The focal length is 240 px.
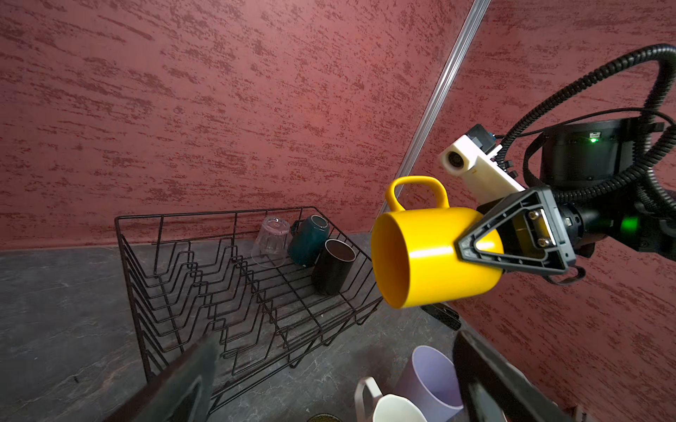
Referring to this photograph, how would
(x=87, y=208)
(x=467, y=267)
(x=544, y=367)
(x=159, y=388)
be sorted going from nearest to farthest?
(x=159, y=388) < (x=467, y=267) < (x=87, y=208) < (x=544, y=367)

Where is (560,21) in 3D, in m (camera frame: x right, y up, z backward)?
(0.601, 0.470, -0.633)

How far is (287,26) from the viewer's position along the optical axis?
491 mm

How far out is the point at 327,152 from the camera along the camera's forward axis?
0.712 meters

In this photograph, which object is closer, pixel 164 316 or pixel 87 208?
pixel 164 316

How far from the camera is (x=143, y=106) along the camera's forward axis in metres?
0.430

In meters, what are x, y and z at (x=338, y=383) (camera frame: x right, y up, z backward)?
(0.006, -0.289, -0.423)

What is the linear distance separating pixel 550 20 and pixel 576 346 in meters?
0.808

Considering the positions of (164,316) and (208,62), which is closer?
(164,316)

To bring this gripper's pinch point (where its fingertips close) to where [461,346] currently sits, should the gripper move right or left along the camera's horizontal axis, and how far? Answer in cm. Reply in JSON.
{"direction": "right", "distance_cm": 4.8}

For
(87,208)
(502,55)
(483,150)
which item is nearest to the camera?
(483,150)

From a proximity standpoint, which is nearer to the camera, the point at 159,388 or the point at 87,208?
the point at 159,388

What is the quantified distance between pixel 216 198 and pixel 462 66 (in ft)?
2.897

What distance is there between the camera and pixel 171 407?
0.225 ft

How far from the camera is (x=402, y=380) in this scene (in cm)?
36.8

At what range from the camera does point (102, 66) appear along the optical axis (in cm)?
37.9

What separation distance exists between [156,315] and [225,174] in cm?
30.2

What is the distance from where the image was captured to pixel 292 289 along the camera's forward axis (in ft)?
1.814

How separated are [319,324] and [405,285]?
35.3cm

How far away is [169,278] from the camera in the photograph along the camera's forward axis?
1.512 feet

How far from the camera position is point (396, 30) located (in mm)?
643

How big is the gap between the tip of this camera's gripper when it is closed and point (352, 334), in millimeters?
480

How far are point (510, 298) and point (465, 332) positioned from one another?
0.787 m

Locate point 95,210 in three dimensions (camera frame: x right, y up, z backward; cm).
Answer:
(-47.2, -0.1, -46.7)

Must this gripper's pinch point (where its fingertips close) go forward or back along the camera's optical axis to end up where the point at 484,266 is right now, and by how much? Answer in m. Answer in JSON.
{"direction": "forward", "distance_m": 0.098}

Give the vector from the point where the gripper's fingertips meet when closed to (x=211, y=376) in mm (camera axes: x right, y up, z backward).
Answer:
(-46, -8, 4)

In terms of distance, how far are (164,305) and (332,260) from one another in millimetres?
323
